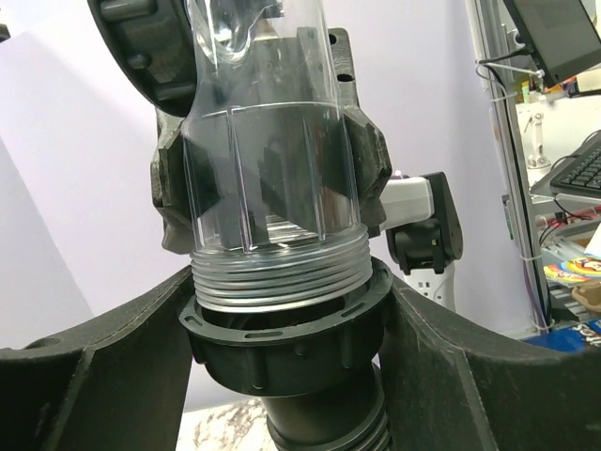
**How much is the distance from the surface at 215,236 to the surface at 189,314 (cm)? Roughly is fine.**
Close to 3 cm.

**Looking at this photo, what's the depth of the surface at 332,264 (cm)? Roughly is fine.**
Roughly 10 cm.

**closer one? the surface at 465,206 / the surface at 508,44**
It's the surface at 508,44.

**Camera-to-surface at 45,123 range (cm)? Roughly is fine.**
80 cm or so.

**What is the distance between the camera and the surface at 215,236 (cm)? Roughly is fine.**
10 cm.

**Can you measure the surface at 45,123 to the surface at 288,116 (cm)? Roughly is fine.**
Around 93 cm.

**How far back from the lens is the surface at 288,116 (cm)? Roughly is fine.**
That's 10 cm.

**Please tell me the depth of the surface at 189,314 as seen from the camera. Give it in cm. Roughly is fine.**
11 cm or so.

